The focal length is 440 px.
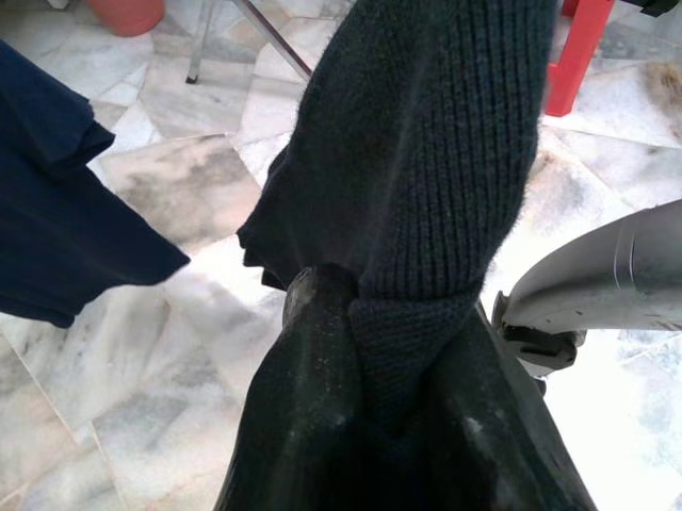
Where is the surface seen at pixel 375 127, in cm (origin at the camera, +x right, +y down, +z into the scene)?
(0.6, -2.4, 7.9)

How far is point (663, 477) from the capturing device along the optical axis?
72.7 centimetres

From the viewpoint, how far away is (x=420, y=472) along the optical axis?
0.201 feet

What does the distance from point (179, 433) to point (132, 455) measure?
9.8 cm

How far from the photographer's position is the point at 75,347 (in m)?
0.92

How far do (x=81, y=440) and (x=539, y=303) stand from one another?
2.942 feet

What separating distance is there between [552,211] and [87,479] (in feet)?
3.58

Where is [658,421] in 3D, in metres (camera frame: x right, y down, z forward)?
(0.559, 0.295, 0.758)

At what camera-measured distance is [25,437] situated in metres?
0.86

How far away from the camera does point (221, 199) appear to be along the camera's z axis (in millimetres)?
1012

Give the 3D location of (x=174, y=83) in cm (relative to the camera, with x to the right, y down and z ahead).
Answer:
(-45.9, -46.7, 115.9)

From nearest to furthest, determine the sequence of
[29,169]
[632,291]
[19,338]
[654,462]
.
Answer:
[632,291], [29,169], [654,462], [19,338]

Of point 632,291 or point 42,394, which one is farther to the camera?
point 42,394

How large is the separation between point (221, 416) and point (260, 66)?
88.7 centimetres

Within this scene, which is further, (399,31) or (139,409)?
(139,409)

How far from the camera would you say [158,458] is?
0.82 meters

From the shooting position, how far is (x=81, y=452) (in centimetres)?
84.2

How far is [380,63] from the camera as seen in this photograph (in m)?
0.07

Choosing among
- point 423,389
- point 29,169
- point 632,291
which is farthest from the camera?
point 29,169

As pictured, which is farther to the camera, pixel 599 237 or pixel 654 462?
pixel 654 462

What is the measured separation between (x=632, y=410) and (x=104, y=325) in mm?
1060

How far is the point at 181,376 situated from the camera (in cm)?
87.6

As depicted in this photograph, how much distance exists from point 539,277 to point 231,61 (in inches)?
42.12
